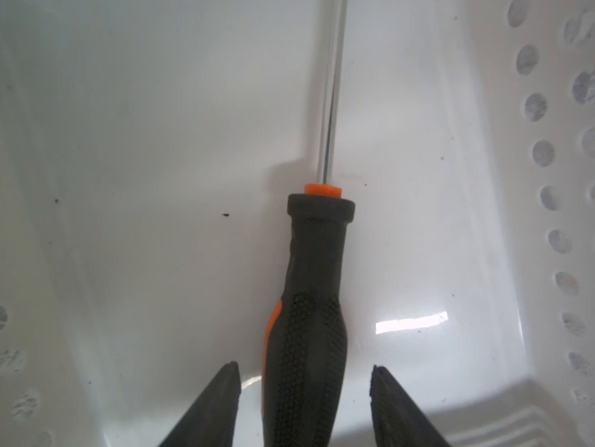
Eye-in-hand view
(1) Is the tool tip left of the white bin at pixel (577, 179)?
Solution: yes
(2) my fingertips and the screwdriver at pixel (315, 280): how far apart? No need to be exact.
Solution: Right now, the screwdriver at pixel (315, 280) is 0.03 m from the gripper tips.
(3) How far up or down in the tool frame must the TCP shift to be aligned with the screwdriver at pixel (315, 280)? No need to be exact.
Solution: The gripper's vertical error to the screwdriver at pixel (315, 280), expressed in its own frame, is 0.03 m up.
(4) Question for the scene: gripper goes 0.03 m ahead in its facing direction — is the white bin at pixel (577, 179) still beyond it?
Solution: no
